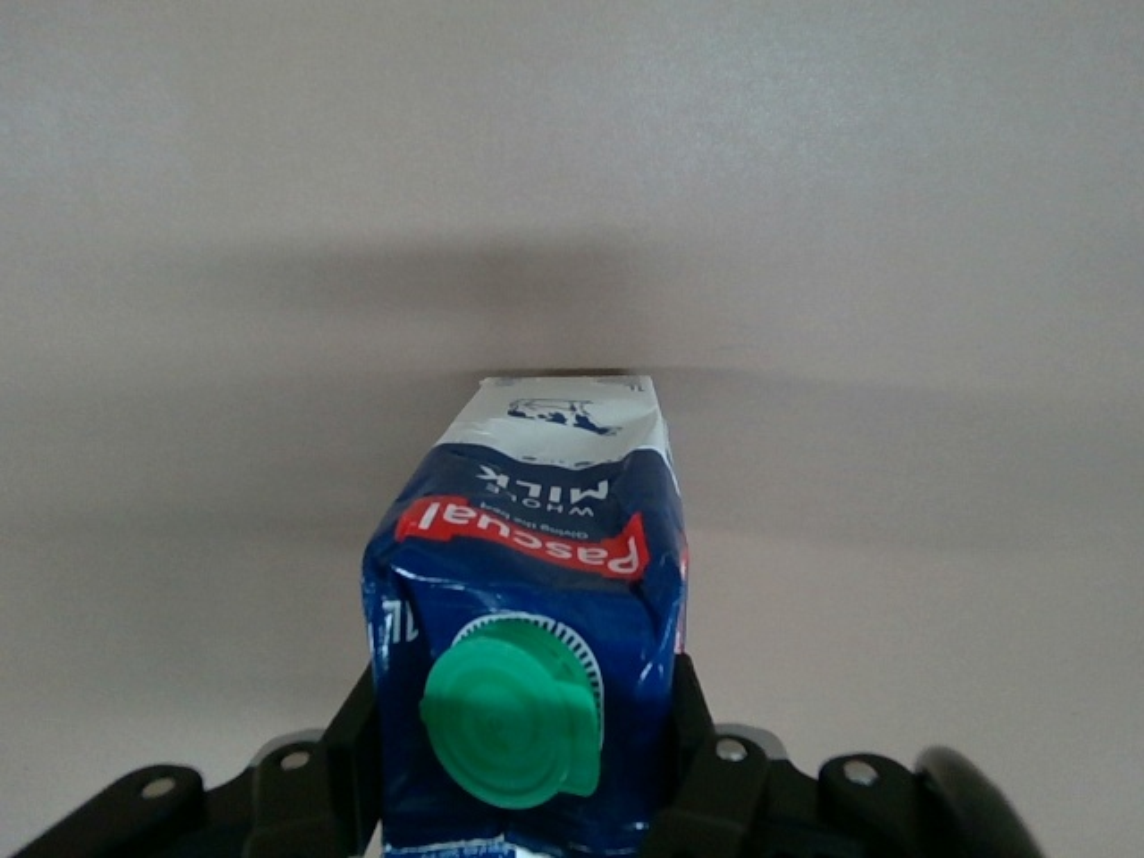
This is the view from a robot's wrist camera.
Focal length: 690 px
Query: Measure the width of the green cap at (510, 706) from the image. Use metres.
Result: The real-world width of the green cap at (510, 706) is close to 0.032 meters.
